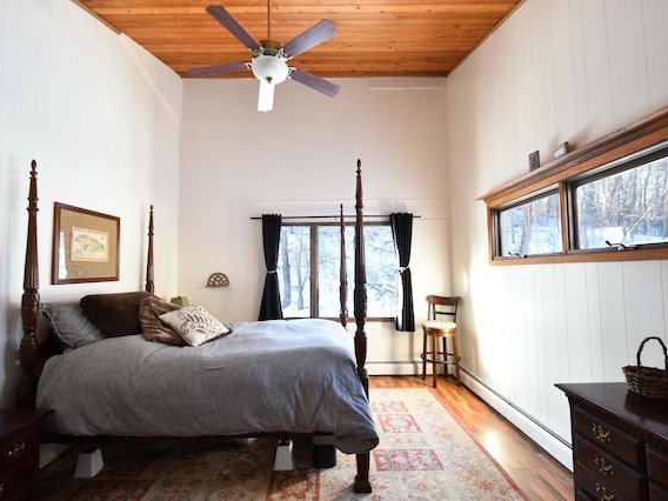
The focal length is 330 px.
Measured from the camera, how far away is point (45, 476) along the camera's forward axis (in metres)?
2.07

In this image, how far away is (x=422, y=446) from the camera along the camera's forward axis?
249cm

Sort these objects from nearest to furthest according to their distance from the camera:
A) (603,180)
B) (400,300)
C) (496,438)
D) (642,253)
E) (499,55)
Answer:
1. (642,253)
2. (603,180)
3. (496,438)
4. (499,55)
5. (400,300)

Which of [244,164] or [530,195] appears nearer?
[530,195]

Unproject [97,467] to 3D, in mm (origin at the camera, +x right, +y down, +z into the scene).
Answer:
(-1541, 1408, 2103)

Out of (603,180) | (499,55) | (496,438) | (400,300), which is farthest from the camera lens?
(400,300)

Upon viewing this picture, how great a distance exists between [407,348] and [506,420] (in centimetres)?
141

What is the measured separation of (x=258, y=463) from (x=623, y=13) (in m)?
3.53

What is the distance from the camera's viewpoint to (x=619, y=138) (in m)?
1.91

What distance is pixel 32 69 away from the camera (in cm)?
221

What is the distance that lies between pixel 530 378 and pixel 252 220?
11.1 feet

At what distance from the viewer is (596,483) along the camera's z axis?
1.45 meters

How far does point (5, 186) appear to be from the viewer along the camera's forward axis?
199cm

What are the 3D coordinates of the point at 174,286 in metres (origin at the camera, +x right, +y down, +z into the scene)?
(-2.02, 0.45, 4.13)

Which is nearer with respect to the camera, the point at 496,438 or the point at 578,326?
the point at 578,326

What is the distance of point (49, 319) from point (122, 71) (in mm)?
2475

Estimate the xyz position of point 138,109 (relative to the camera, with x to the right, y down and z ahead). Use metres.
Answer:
(-2.06, -1.48, 3.42)

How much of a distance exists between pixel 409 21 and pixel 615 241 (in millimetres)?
2701

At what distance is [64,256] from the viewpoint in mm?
2450

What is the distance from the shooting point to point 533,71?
270cm

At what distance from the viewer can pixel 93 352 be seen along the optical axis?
78.7 inches

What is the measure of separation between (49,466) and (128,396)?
107 centimetres

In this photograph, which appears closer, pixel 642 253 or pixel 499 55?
pixel 642 253
